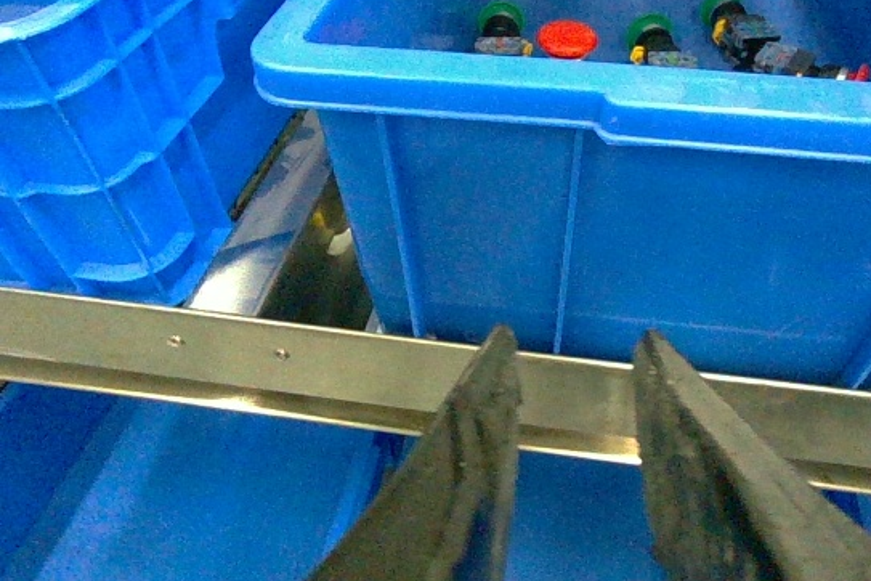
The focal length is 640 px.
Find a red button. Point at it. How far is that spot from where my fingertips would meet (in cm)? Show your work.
Where the fingertips would meet: at (569, 342), depth ≈ 10.2 cm
Red button: at (562, 37), depth ≈ 50.7 cm
Forward = object depth − fingertip depth = 50.7 − 10.2 = 40.5 cm
Right of the fingertips ≈ 3.0 cm
Down from the fingertips ≈ -15.6 cm
Straight-line distance = √(forward² + right² + down²) = √(40.5² + 3.0² + (-15.6)²) = 43.5 cm
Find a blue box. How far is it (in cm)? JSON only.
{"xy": [810, 230], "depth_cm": 22.5}
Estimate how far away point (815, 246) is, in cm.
23.1
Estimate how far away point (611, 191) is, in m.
0.224
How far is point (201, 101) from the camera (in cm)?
32.4
